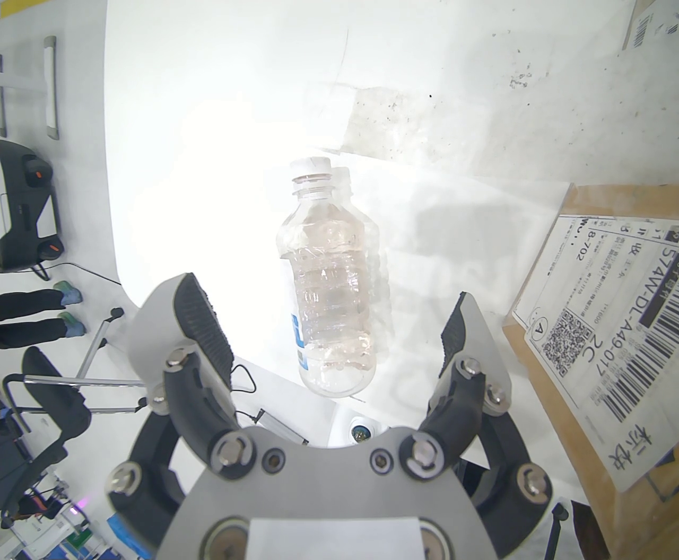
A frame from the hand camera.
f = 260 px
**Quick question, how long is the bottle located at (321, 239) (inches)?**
7.0 inches.

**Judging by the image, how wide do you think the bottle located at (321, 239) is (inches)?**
2.4 inches.

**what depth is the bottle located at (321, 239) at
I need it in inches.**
6.7 inches.

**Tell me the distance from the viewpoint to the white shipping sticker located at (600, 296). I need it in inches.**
4.1 inches.

